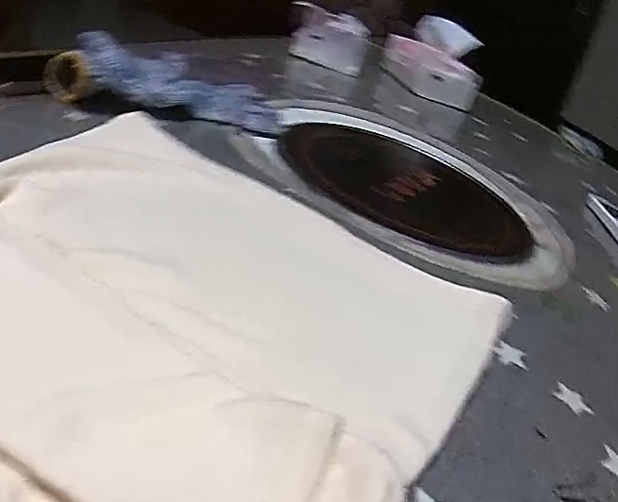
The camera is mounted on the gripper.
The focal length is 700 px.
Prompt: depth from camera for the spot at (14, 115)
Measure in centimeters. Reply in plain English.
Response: From where the picture was taken, the spot at (14, 115) is about 46.4 centimeters away.

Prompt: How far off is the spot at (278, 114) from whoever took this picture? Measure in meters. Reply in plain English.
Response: The spot at (278, 114) has a depth from the camera of 0.625 meters.

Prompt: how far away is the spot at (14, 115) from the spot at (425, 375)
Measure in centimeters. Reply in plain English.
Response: A straight line from the spot at (425, 375) to the spot at (14, 115) would be 33.4 centimeters long.

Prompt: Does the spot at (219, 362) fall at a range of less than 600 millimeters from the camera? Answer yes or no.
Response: Yes

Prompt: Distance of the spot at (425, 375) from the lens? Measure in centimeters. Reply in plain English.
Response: Measured from the camera, the spot at (425, 375) is 32.6 centimeters away.

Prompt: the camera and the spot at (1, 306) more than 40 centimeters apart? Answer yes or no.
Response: No

